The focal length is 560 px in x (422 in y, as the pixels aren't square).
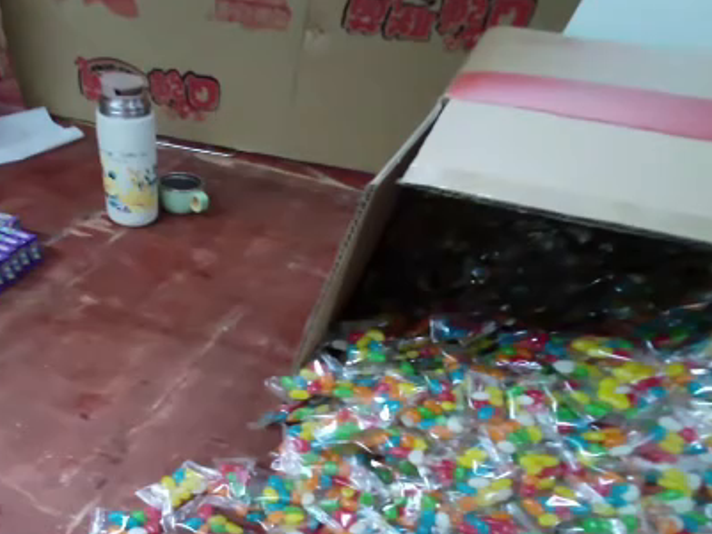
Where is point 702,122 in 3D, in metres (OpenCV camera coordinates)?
(0.201, -0.104, 0.449)

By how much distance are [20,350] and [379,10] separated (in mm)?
685

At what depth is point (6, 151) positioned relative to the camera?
0.848 metres

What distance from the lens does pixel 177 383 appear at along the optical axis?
0.509m

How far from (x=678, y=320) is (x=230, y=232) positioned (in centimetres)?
51.1

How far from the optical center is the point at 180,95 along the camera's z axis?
950mm

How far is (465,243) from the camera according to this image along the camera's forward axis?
27.40 inches

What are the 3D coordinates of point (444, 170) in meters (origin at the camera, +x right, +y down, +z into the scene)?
(0.042, -0.063, 0.351)

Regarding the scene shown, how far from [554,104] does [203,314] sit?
0.387 m

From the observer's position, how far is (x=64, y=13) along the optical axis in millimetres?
896

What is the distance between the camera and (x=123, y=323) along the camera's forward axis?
581 mm

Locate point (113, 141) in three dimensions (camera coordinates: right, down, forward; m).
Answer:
(-0.276, -0.184, 0.667)

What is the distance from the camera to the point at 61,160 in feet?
2.905

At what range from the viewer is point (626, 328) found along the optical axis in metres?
0.528

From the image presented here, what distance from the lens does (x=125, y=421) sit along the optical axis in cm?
45.3
